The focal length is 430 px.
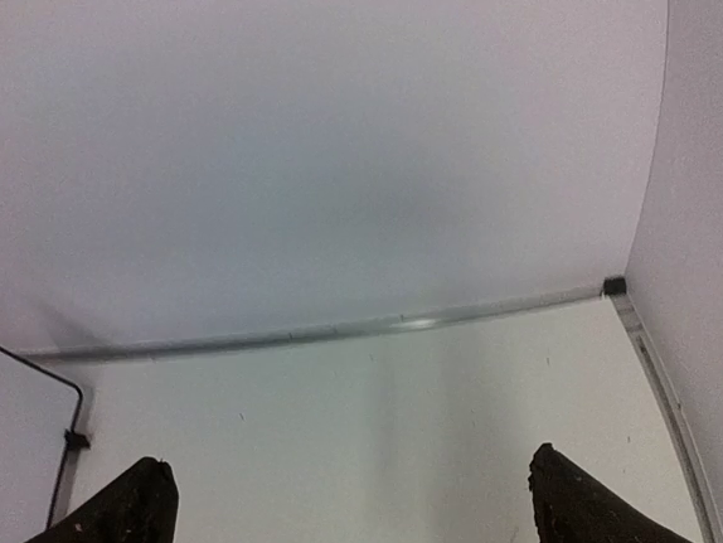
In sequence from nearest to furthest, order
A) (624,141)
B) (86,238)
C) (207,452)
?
(624,141)
(207,452)
(86,238)

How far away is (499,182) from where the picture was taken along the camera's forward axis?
1.405 ft

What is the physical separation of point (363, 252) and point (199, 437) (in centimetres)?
29.3

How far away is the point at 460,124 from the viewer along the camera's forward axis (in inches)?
15.24

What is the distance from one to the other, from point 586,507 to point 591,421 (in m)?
0.378

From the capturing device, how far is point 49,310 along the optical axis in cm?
60.3

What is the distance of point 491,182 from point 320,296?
0.256 metres

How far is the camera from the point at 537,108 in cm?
37.1

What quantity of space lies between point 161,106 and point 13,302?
522 millimetres

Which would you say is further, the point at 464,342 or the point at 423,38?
the point at 464,342

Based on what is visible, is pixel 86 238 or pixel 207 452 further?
pixel 86 238

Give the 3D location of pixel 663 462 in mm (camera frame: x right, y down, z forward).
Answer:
(296, 186, 326)

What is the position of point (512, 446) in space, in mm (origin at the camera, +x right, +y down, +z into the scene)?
(149, 172, 387)

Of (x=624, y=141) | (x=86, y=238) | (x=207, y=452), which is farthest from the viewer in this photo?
(x=86, y=238)

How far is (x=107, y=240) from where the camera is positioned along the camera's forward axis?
0.493m

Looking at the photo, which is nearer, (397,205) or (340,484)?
(340,484)

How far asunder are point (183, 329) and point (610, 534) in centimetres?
63.6

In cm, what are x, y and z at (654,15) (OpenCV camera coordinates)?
(27.4, -23.6, 29.1)

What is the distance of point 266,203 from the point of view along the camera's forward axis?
1.493ft

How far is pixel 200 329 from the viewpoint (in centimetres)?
60.9

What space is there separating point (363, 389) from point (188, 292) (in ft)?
0.891

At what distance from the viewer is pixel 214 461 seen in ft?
1.434

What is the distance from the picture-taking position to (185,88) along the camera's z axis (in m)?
0.363
